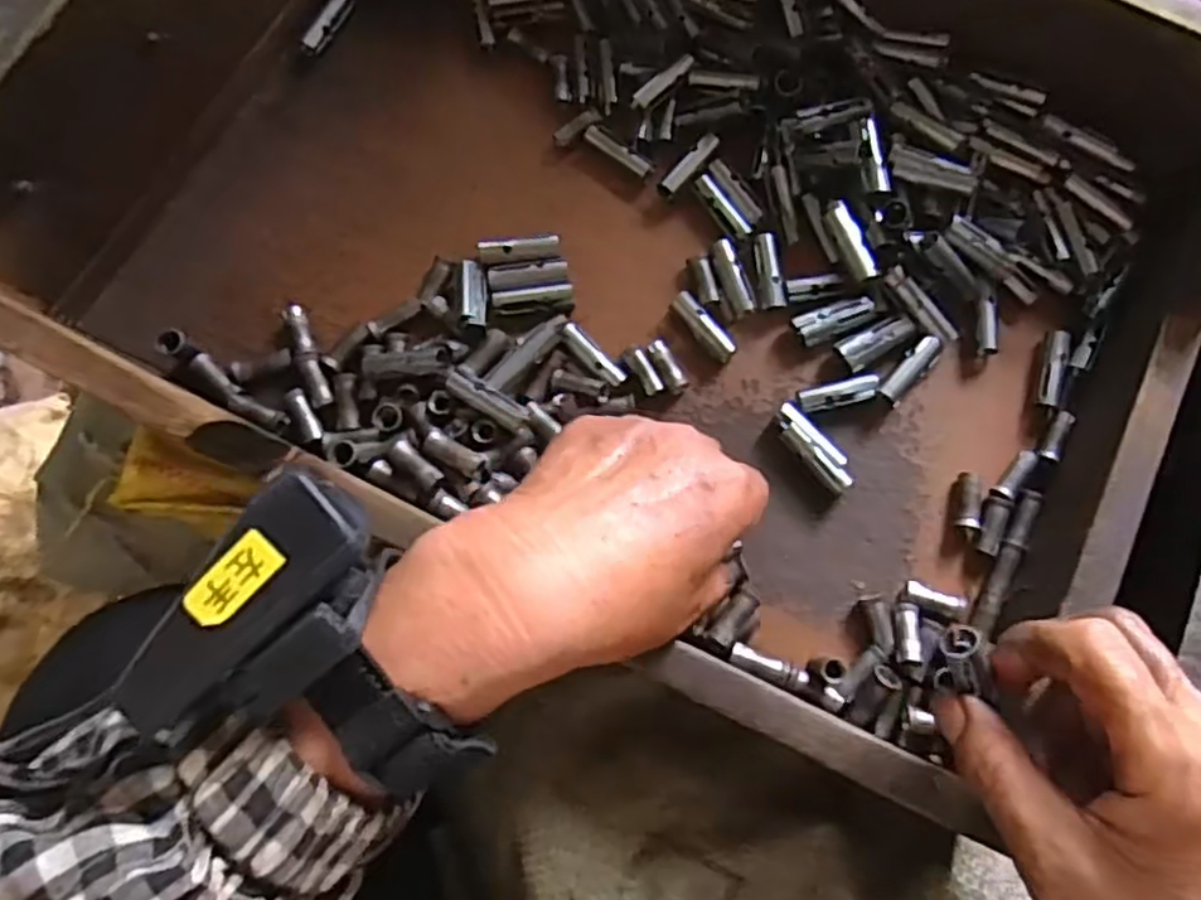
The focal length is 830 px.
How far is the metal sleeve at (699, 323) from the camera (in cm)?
37.9
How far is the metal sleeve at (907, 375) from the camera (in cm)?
37.8
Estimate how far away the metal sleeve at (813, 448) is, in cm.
36.6
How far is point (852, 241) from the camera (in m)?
0.37
